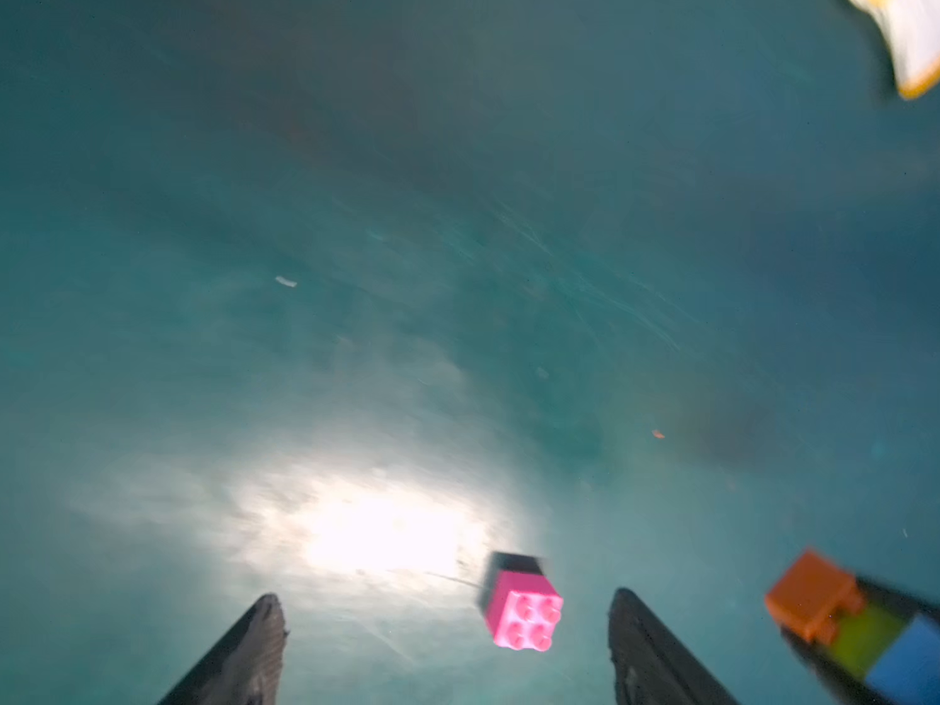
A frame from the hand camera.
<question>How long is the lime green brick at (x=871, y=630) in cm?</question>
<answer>~2.8cm</answer>
